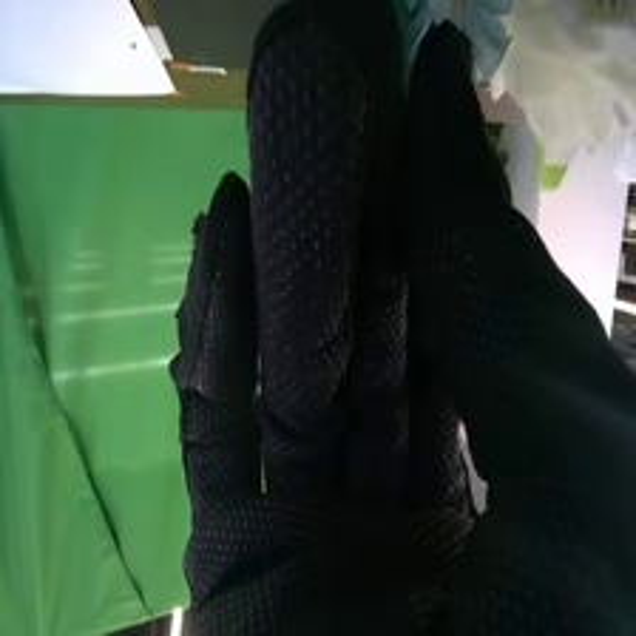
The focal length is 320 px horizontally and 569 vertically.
1. What depth would a depth sensor at the camera report for the surface at 143,336 in cm? Number only.
114.9
2. What's the distance from my viewpoint to the surface at 242,126 in cm? Number only.
113.5
3. farther from camera: the surface at 591,259 or the surface at 137,475?
surface at 591,259
